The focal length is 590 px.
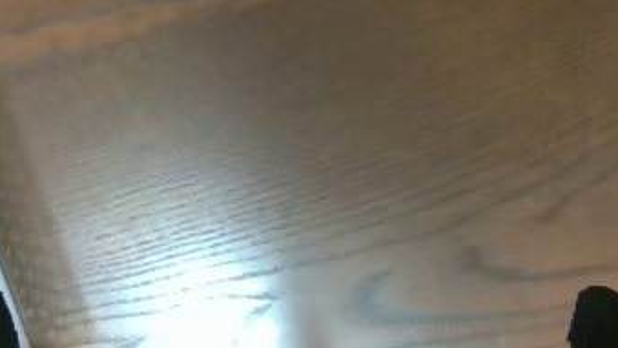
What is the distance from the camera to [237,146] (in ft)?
1.154

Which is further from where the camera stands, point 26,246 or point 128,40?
point 26,246

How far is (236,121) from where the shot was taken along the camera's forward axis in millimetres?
347

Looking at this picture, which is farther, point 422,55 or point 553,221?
point 553,221

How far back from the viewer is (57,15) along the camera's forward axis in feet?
1.055

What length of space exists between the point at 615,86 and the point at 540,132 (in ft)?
0.169

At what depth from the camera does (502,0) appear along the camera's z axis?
13.35 inches

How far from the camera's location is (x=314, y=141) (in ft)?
1.163

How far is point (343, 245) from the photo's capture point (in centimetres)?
37.5

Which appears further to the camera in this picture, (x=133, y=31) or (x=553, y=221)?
(x=553, y=221)

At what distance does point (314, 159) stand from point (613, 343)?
0.274m

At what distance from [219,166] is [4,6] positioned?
0.153 meters

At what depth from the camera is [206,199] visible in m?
0.360

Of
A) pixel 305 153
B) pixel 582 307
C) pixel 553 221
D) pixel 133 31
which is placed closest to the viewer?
pixel 582 307

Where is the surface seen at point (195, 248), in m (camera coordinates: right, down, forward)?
(-0.070, 0.046, 0.368)

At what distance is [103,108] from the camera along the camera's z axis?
339 millimetres

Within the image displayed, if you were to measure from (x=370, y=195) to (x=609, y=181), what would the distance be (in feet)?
0.489

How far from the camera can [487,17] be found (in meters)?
0.341

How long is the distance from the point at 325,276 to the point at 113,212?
137 millimetres

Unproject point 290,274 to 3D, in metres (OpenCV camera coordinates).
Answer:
(-0.012, 0.062, 0.378)

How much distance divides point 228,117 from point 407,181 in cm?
11.5

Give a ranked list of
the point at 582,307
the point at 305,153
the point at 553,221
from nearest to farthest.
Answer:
the point at 582,307
the point at 305,153
the point at 553,221

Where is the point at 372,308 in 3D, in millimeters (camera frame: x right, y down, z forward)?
(40, 85, 389)
